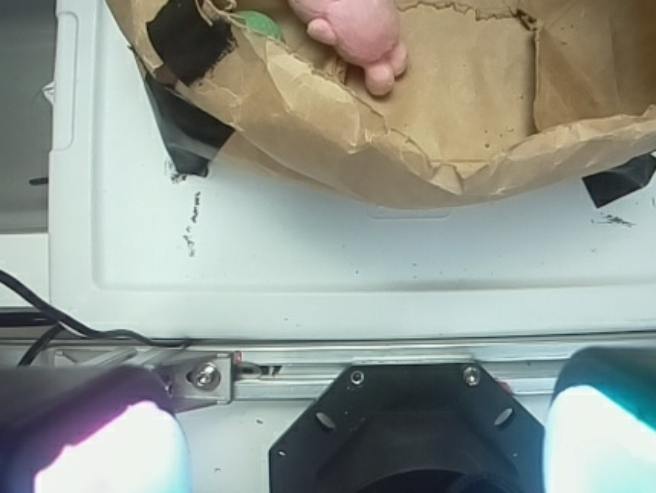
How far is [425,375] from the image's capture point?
258mm

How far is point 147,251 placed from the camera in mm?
289

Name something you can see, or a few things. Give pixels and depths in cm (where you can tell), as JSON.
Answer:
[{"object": "green ball", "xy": [260, 26]}, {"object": "white lid", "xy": [402, 259], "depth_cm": 28.0}]

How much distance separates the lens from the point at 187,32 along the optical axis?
16.2 cm

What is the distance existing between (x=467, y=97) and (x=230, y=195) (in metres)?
0.14

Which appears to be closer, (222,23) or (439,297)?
(222,23)

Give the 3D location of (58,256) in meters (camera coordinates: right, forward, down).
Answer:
(-0.156, 0.293, 0.006)

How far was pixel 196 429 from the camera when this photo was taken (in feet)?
0.96

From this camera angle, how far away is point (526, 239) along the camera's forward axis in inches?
10.86

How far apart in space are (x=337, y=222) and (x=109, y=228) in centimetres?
13.1

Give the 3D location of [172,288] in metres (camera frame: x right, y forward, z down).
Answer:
(-0.088, 0.288, 0.024)

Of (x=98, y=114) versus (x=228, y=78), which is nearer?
(x=228, y=78)

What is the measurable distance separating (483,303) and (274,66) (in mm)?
182

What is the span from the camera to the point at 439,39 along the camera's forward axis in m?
0.28

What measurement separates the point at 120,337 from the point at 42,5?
212 millimetres

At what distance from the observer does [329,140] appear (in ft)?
0.51

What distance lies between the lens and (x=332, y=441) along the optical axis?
0.826 feet

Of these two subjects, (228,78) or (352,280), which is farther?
(352,280)
